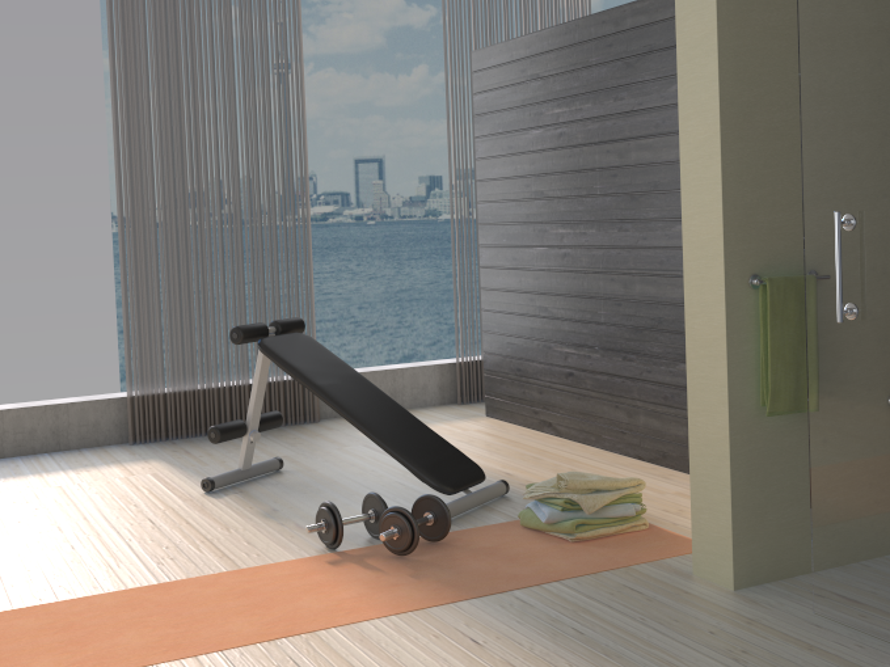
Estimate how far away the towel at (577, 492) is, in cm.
439.5
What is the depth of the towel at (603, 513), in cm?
440.6
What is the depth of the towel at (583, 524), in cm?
438.3
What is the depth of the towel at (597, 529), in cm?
438.6
